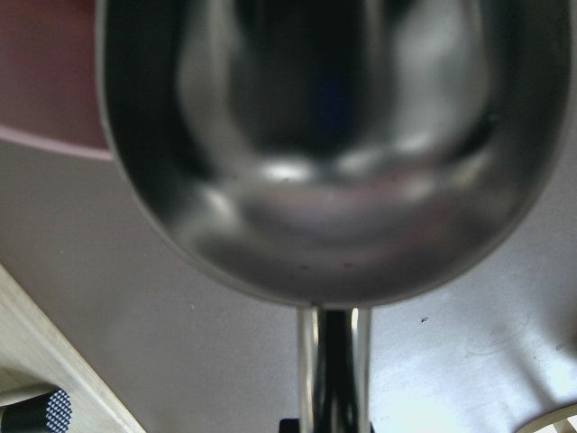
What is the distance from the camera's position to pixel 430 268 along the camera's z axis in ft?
0.344

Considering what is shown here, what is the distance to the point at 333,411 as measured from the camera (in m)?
0.094

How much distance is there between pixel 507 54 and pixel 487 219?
0.134 ft

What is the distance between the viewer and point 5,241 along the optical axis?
0.758 feet

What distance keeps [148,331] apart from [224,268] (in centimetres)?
23.7

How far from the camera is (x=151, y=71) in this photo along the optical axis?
0.096m

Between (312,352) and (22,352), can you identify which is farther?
(22,352)

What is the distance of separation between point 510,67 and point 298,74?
5.0 centimetres

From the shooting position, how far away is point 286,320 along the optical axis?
1.058ft

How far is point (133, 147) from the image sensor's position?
0.304 ft

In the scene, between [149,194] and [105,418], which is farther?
[105,418]

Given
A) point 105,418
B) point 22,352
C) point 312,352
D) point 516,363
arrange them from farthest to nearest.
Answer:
1. point 516,363
2. point 105,418
3. point 22,352
4. point 312,352

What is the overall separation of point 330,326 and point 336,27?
71 mm

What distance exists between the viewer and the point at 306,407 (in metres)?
0.093

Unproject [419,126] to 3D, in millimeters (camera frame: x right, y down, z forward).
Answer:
(32, -22, 104)

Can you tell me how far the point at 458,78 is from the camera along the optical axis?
0.334 feet

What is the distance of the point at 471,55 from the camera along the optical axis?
100mm

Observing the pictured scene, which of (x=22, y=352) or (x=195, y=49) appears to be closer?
(x=195, y=49)

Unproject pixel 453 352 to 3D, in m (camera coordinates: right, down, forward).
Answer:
(0.158, 0.132, 0.401)

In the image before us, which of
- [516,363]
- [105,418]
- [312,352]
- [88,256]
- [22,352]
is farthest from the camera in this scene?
[516,363]

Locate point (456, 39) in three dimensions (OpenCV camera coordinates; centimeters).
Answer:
(4.0, -4.2, 10.0)

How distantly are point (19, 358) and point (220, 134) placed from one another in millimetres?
266

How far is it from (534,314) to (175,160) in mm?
388
